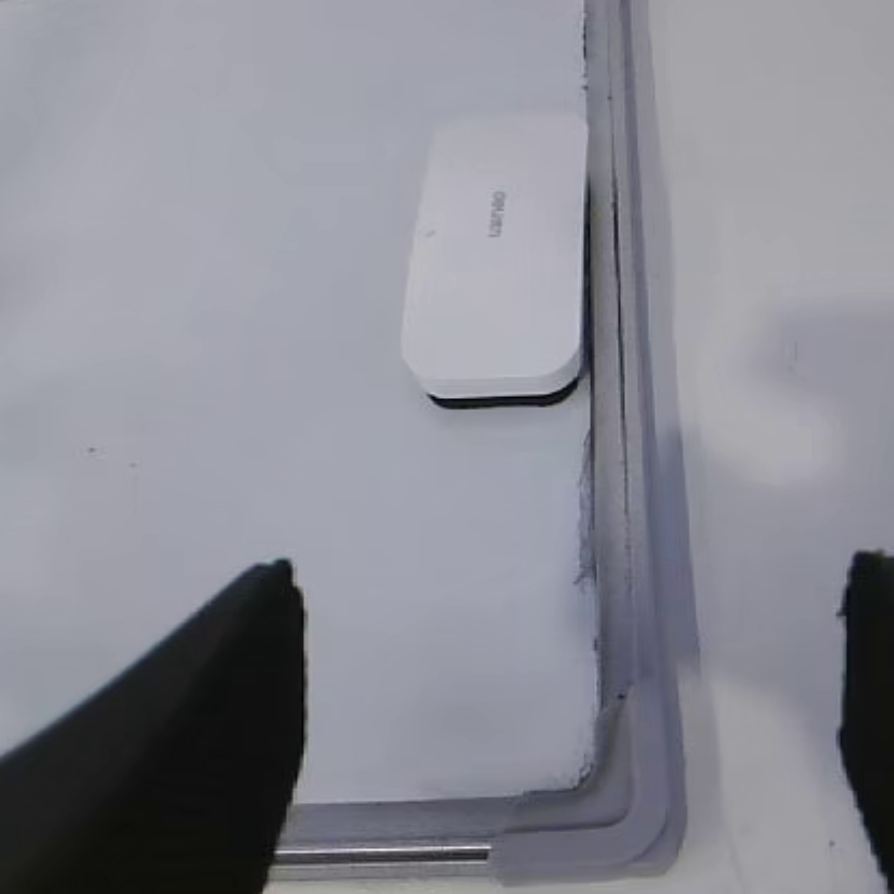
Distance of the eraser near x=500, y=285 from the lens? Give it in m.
The eraser near x=500, y=285 sits about 0.367 m away.
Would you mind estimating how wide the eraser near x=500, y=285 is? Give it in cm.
My estimate is 6.4 cm.
